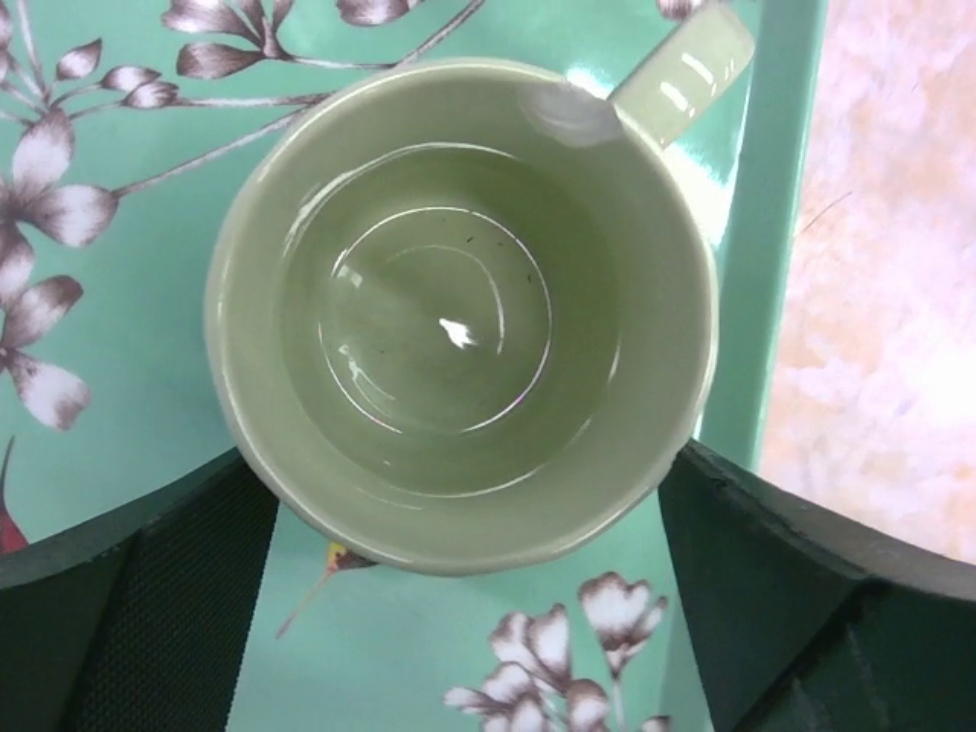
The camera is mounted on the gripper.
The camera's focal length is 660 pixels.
Question: Still short of the pale green mug after the jaws advance 18 mm straight ahead? (Y/N)
Answer: Y

Question: Left or right of the gripper: the green floral tray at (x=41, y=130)?
Answer: left

Question: How far ahead along the tool axis is the green floral tray from the TCP?
Answer: 87 mm

Question: Sideways, where's the pale green mug compared to the fingertips?
Answer: left 1 mm

